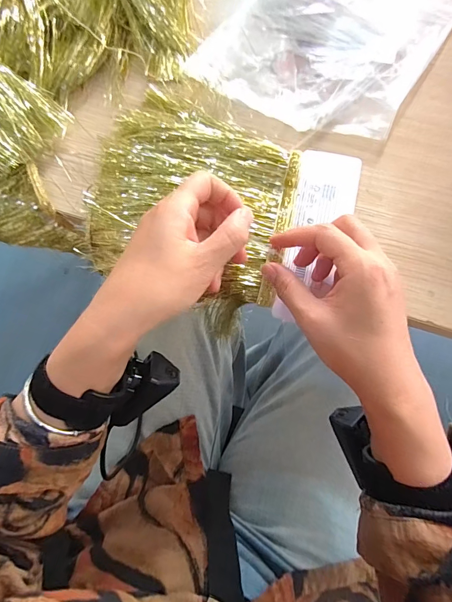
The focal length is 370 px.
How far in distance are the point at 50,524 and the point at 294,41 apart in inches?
19.78

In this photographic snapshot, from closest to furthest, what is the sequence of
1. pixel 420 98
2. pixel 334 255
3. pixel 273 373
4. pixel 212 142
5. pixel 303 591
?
1. pixel 334 255
2. pixel 212 142
3. pixel 420 98
4. pixel 303 591
5. pixel 273 373

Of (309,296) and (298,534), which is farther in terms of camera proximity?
(298,534)

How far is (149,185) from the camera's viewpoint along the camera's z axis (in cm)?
31.9

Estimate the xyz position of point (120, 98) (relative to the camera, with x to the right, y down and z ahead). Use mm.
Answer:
(-113, -217, 378)

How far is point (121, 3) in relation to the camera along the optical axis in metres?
0.360

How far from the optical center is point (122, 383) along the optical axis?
0.285m

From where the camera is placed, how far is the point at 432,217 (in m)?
0.351

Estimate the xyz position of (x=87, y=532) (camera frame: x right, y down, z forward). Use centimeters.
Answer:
(-15.4, 25.6, 41.6)

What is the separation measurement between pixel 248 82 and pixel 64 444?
36.1 centimetres

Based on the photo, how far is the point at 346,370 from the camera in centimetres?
25.6

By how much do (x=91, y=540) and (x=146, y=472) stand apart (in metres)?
0.085

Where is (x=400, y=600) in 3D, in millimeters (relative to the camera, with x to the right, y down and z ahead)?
(124, 213, 275)

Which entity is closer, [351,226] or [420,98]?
[351,226]

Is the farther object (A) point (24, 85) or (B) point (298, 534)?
(B) point (298, 534)

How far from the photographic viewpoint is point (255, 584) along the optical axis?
1.235 ft

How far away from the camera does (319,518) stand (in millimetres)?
444

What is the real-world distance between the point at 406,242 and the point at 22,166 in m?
0.377

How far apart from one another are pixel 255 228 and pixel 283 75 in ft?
0.599

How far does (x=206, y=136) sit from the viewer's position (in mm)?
330

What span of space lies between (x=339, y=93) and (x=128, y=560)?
507 millimetres

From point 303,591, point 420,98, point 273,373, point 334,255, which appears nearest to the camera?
point 334,255

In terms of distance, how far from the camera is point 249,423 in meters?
0.530
